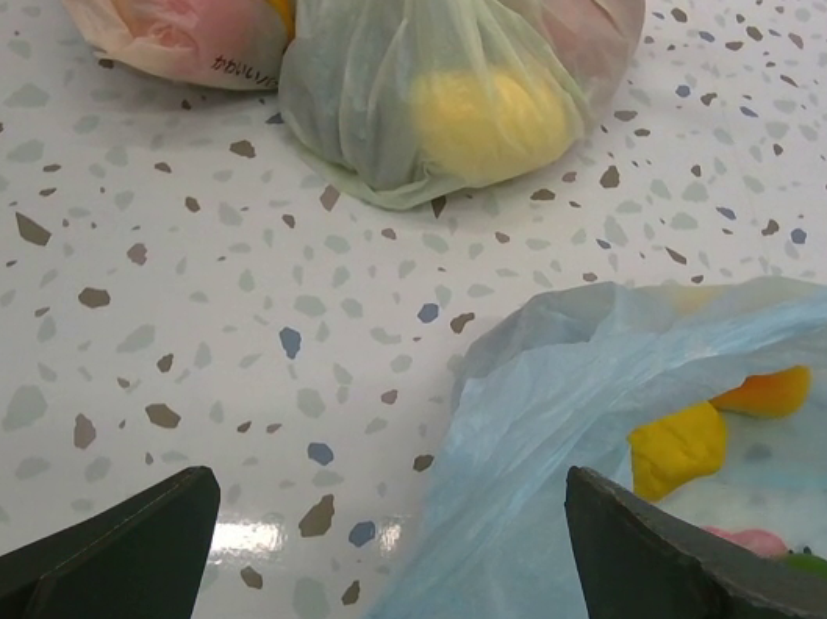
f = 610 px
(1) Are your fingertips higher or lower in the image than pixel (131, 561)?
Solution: higher
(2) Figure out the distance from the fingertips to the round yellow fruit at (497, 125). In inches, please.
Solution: 10.8
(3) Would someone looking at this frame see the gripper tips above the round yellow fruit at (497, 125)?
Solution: no
